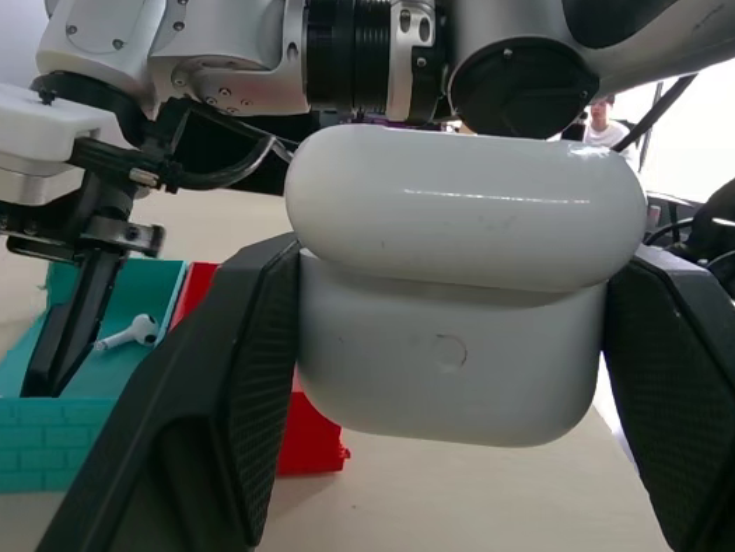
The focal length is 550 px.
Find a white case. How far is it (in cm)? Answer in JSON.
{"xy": [461, 285], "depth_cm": 8.2}
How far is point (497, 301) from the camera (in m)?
0.08
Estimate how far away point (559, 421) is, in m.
0.09
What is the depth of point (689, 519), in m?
0.07
